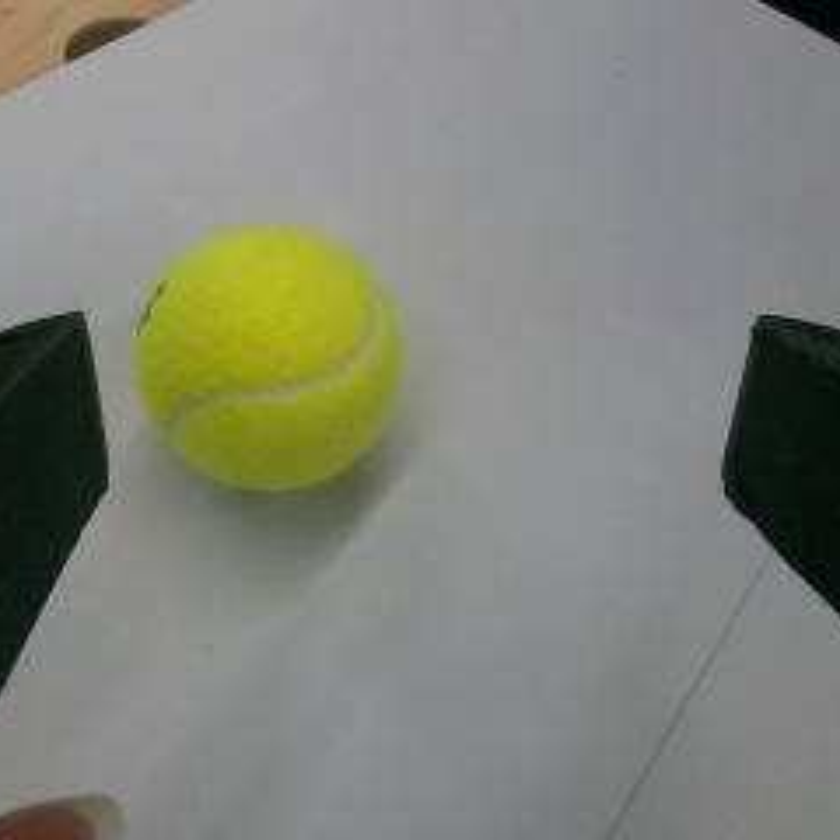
Input: How broad is the ball? Report lengths in millimeters. No need to be exact. Not visible? Then just say can't see it.
Output: 62 millimeters
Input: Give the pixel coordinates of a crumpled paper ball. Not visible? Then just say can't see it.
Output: can't see it
